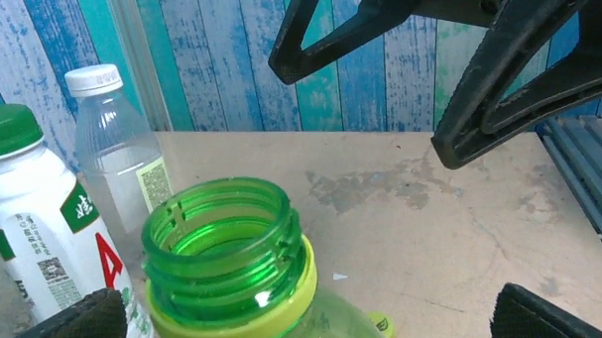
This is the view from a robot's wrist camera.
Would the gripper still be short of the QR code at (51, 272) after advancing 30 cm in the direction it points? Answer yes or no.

no

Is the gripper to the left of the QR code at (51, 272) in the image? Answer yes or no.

no

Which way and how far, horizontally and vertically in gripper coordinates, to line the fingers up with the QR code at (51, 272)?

15.3 cm left, 8.3 cm down

